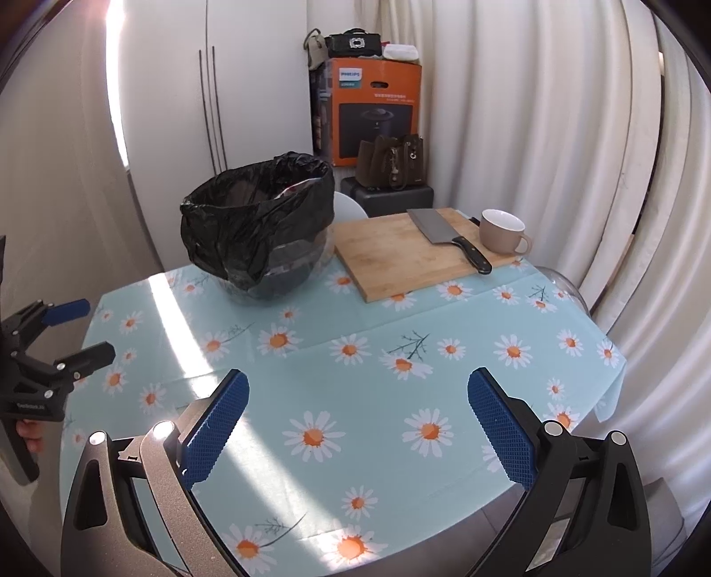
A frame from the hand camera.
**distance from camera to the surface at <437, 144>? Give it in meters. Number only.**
1.052

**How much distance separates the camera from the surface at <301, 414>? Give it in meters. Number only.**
0.298

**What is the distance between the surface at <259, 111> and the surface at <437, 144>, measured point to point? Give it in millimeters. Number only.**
873

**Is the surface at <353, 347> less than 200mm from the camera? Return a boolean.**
False

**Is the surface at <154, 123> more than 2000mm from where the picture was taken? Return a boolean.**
False

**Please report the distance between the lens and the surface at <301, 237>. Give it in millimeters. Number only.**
363

